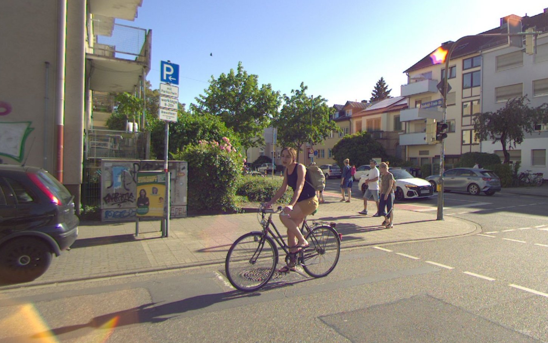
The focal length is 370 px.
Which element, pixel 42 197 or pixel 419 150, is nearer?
pixel 42 197

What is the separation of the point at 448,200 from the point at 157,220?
1199 cm

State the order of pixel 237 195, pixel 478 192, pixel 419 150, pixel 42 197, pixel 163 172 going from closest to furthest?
pixel 42 197
pixel 163 172
pixel 237 195
pixel 478 192
pixel 419 150

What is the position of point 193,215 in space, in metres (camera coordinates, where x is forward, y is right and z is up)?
(10.05, -2.08, -1.10)

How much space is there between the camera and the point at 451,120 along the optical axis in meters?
37.6

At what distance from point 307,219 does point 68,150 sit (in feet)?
22.2

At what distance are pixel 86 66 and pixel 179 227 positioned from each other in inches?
200

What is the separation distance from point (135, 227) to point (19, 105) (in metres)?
3.67

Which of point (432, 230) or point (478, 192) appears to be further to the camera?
point (478, 192)

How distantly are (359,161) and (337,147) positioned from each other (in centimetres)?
315

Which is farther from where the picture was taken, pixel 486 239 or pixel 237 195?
pixel 237 195

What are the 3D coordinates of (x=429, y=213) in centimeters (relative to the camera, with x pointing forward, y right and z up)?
(1167, 505, -131)

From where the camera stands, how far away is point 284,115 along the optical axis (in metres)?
46.3

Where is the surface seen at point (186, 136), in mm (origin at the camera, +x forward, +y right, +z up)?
(11508, -2589, 1026)

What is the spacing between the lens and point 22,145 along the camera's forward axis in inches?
348

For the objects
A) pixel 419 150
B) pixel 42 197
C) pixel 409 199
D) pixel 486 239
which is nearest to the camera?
pixel 42 197

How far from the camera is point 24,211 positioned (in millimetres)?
5170

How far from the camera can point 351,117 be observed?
174 ft

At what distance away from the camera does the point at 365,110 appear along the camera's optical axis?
50307 mm

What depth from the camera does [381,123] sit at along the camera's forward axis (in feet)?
152

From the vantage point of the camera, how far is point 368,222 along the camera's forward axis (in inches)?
366

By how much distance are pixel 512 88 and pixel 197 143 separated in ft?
104

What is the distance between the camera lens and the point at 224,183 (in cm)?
1062
